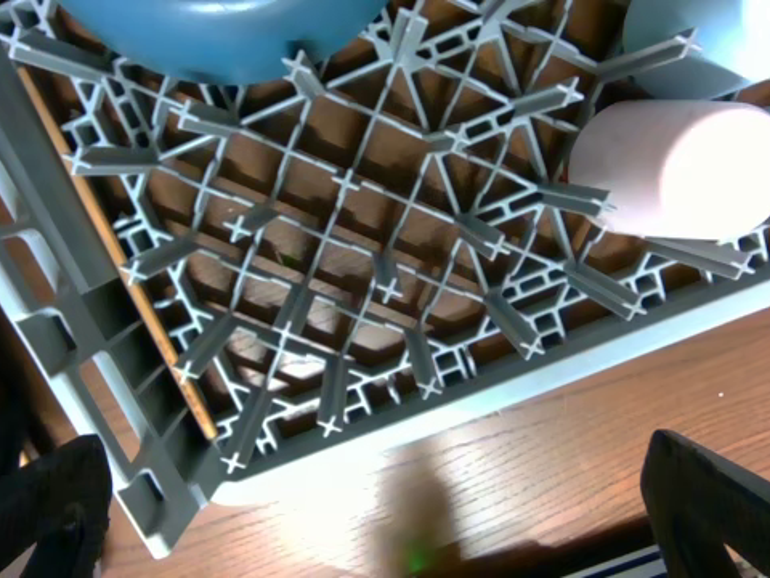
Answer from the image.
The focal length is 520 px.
The lateral move that lines the hand up with the white cup at [688, 159] is 129 mm to the right.
To grasp the thin wooden stick at [156, 336], the jaws have to slide left.
The forward distance from the fingertips along the gripper's axis to the white cup at [688, 159] is 148 mm.
In the gripper frame, the vertical correction needed to align with the white cup at [688, 159] is 30 mm up.
